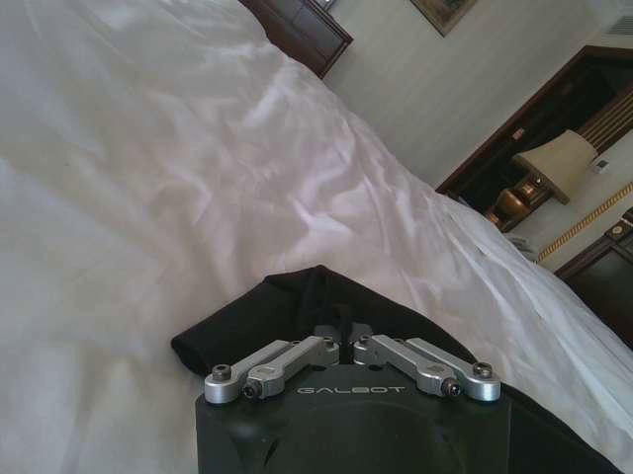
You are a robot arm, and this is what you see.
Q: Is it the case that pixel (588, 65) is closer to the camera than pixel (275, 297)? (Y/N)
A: N.
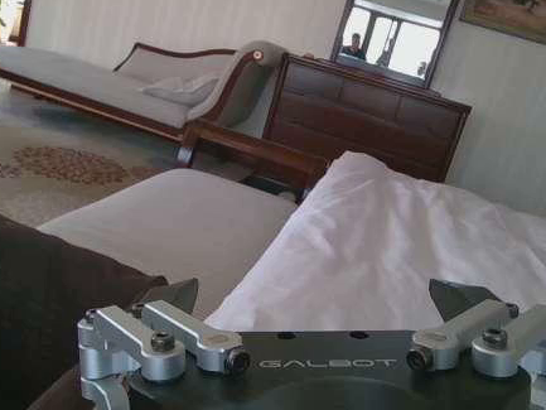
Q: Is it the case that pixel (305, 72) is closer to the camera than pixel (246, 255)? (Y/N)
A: N.
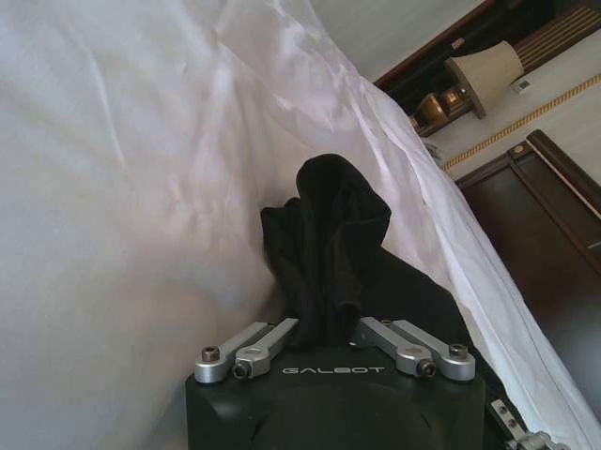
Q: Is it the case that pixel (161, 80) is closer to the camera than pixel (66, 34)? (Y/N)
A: N.
